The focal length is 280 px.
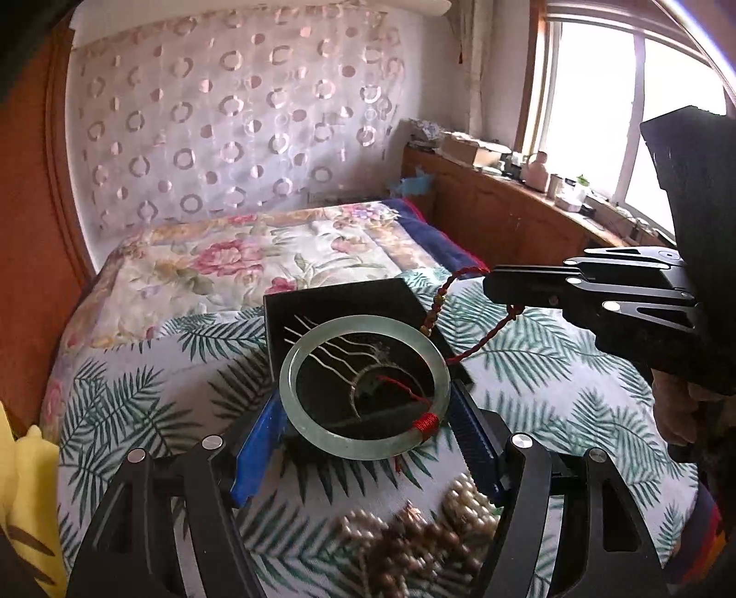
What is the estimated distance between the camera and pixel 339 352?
0.782ft

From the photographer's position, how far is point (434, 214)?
1.845 metres

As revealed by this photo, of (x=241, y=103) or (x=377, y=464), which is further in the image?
(x=241, y=103)

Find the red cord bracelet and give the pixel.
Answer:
(464, 317)

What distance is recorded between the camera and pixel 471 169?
1.442 metres

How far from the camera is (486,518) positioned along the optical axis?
139 millimetres

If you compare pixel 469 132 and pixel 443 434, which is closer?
pixel 443 434

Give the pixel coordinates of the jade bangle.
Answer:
[364,386]

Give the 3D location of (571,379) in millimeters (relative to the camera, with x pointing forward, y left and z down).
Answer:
(251, -229, 75)

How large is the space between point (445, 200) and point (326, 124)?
0.963 meters

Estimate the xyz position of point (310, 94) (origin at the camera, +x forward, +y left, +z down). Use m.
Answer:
(1.408, 0.370, -1.415)

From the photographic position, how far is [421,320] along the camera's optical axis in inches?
9.07

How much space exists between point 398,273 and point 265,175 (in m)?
1.359

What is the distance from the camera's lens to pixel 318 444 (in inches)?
3.52

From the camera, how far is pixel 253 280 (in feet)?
2.620

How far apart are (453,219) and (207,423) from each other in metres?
1.802

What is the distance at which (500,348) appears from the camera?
0.281 metres

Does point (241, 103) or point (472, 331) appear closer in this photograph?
point (472, 331)

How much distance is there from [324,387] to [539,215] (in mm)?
1381
